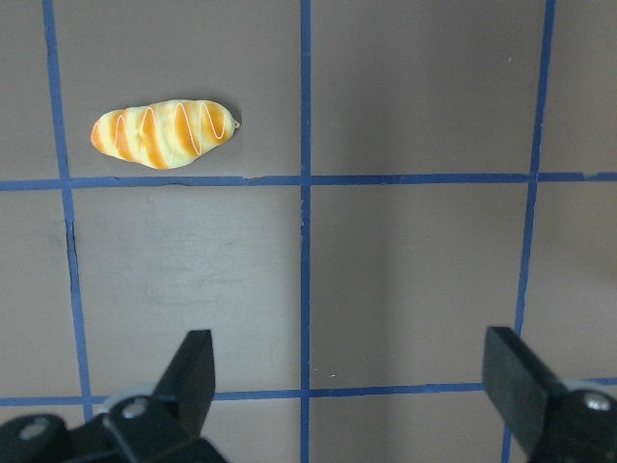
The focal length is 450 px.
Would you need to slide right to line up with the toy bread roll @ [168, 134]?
No.
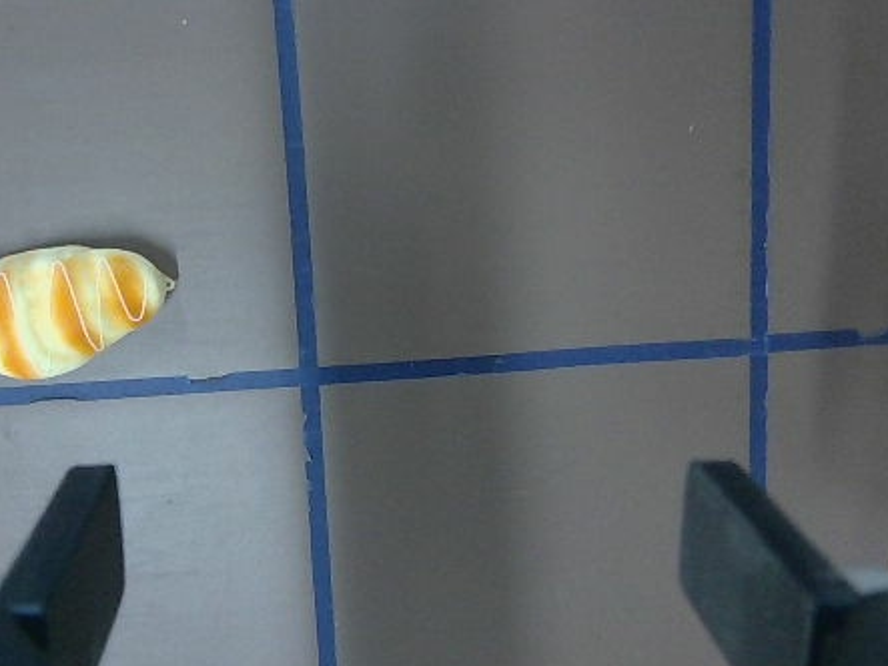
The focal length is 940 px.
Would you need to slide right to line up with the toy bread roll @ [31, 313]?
No.
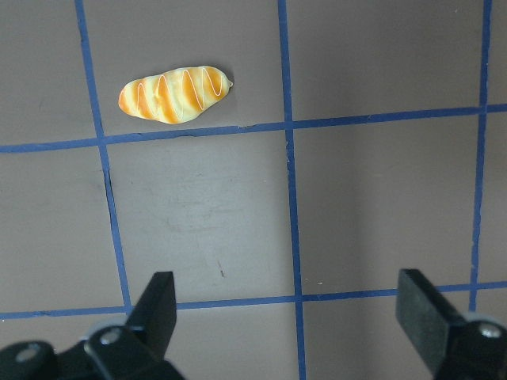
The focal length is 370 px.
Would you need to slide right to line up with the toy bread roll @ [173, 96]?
No.
